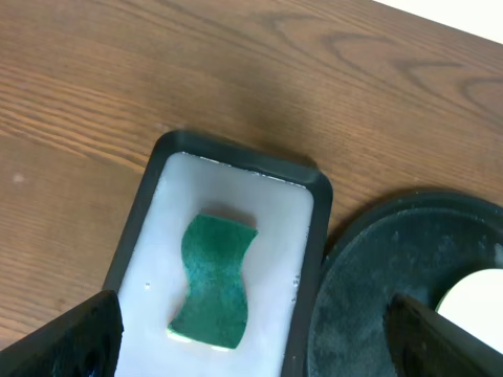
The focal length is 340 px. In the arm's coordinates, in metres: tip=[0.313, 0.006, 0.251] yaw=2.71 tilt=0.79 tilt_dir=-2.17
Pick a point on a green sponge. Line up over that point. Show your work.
Green sponge: pixel (211, 320)
Going straight down, the gripper lands at: (207, 304)
Error right in the picture ≈ 0.004 m
Error up in the picture ≈ -0.015 m
Picture right, in the arm's axes = (cos(yaw), sin(yaw)) = (cos(2.71), sin(2.71)) = (-0.908, 0.418)
Picture up, in the arm's axes = (-sin(yaw), cos(yaw)) = (-0.418, -0.908)
Move = error right × picture right + error up × picture up = 0.004 × (-0.908, 0.418) + (-0.015) × (-0.418, -0.908) = (0.003, 0.015) m
Goal = tip + move = (0.313, 0.006) + (0.003, 0.015) = (0.316, 0.021) m
Length of the move = √(0.003² + 0.015²) = 0.015 m
Lined up to begin with (within 0.02 m)? 0.015 < 0.02, so yes
